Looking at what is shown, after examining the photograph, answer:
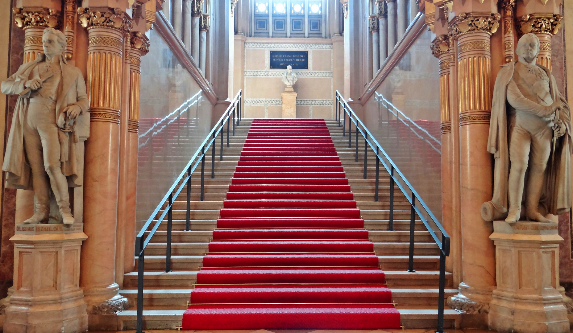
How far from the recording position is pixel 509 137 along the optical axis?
4.58m

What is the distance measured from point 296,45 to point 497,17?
44.1 ft

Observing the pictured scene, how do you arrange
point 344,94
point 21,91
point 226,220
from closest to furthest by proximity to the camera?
point 21,91 < point 226,220 < point 344,94

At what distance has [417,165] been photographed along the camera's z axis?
7062mm

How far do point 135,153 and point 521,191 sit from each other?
4.38 meters

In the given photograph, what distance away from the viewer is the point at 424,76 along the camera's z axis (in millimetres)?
6684

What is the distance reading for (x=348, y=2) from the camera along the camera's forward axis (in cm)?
1365

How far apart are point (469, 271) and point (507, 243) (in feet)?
1.65

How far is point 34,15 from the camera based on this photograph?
185 inches

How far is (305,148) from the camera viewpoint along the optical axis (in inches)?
375

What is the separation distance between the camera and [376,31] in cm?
1105

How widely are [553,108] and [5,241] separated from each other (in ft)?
20.2

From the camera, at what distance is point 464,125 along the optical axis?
4855 mm

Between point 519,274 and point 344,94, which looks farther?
point 344,94

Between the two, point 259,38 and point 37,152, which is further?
point 259,38

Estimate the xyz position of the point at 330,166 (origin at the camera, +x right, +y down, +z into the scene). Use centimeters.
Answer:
(83, 0, 845)

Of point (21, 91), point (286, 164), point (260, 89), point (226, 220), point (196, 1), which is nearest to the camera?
point (21, 91)

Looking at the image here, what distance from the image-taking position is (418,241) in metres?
6.16

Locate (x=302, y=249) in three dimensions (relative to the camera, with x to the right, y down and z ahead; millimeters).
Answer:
(203, 1077, 5684)

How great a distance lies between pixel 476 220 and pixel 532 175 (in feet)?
2.35

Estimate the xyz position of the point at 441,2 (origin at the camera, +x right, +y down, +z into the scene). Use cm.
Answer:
(182, -193, 517)

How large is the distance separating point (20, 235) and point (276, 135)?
691 centimetres

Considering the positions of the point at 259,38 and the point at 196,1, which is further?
the point at 259,38
